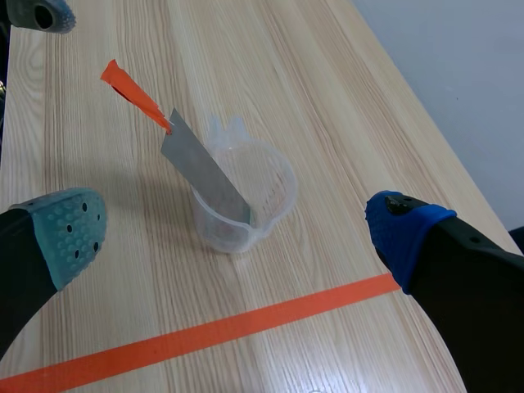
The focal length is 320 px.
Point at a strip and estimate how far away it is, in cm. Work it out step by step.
Position in the image: (60, 377)
Edge pixels: (195, 326), (202, 348)
Span in the image = √((202 - 195)² + (348 - 326)²) = 23 px
Real span ≈ 1.9 cm
Distance = focal length × real span / span in the image = 320 × 1.9 / 23 = 26.4 cm
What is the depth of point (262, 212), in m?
0.359
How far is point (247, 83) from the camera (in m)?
0.463
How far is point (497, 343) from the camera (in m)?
0.069
